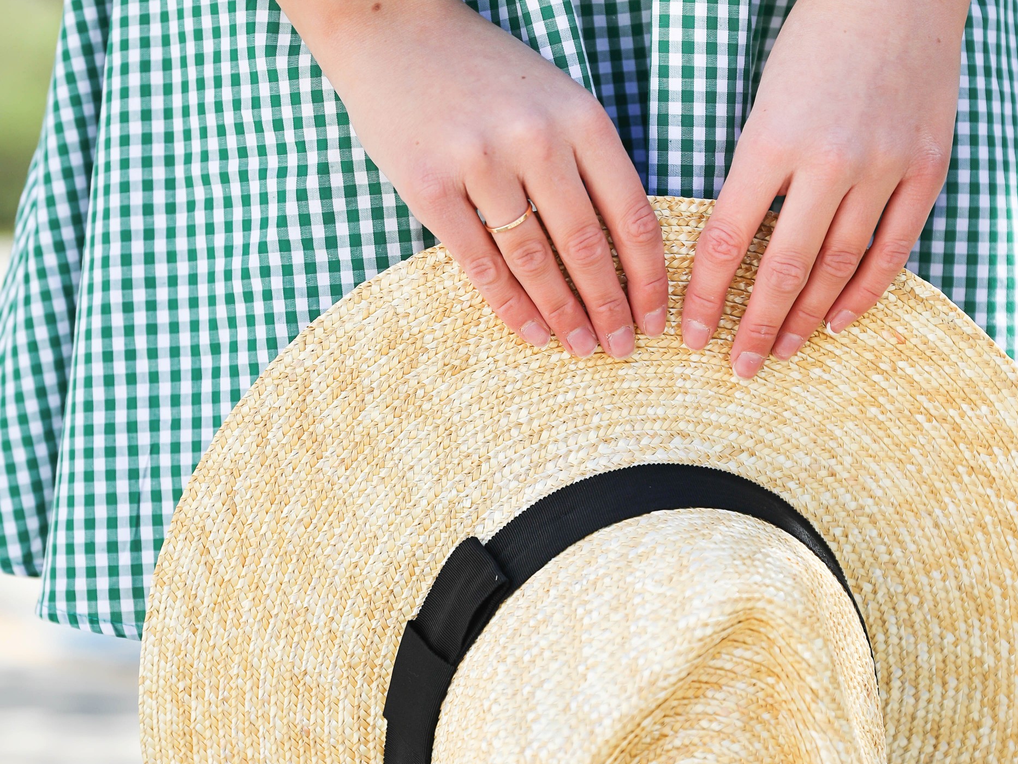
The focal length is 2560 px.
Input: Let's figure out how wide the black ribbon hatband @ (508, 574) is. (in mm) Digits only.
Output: 158
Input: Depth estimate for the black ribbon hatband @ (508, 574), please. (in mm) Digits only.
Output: 968
